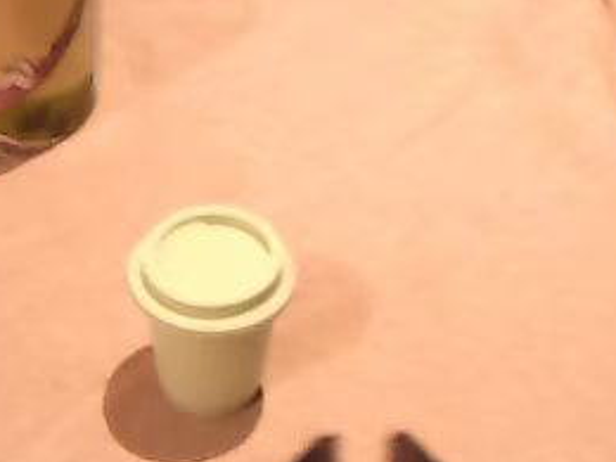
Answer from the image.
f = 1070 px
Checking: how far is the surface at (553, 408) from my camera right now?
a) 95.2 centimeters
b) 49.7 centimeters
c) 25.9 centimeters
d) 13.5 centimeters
c
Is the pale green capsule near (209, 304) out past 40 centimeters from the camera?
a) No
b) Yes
a
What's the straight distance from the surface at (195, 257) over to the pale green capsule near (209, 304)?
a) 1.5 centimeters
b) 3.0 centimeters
a
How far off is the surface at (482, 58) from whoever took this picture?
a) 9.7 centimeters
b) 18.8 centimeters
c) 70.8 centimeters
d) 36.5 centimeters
d
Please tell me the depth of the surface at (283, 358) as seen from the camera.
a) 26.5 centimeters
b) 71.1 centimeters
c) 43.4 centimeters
a
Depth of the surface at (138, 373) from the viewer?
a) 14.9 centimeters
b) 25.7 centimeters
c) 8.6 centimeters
b
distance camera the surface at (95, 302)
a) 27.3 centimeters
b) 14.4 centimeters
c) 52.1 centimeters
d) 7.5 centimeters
a
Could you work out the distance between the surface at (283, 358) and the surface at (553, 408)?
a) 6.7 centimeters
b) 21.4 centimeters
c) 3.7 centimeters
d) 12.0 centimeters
a
